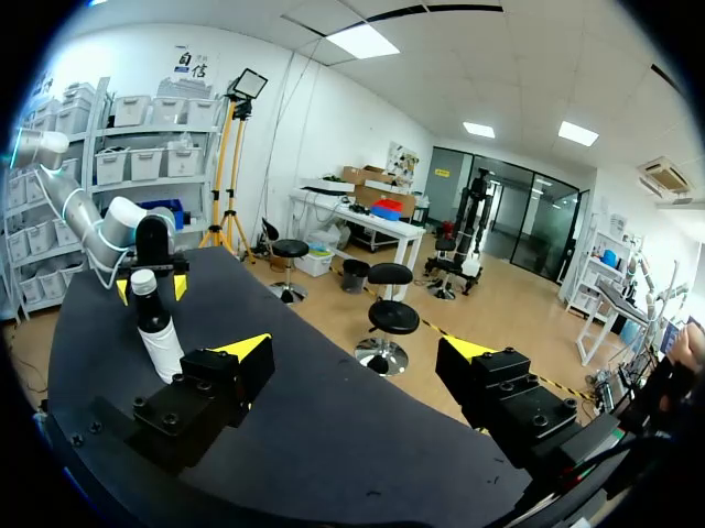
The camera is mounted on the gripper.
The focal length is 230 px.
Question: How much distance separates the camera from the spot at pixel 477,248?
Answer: Roughly 2933mm.

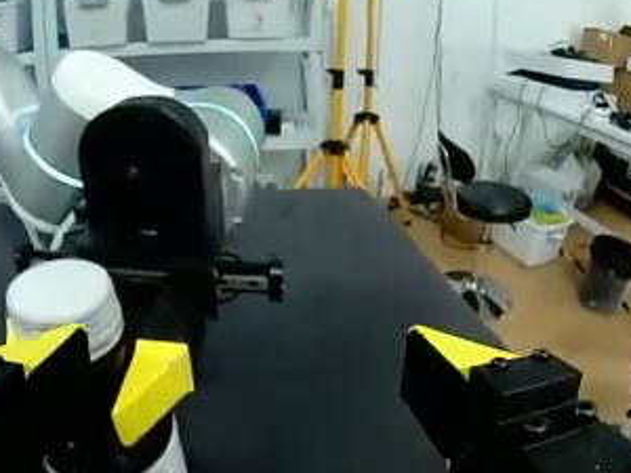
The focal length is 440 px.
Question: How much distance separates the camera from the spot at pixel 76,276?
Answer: Roughly 135mm.

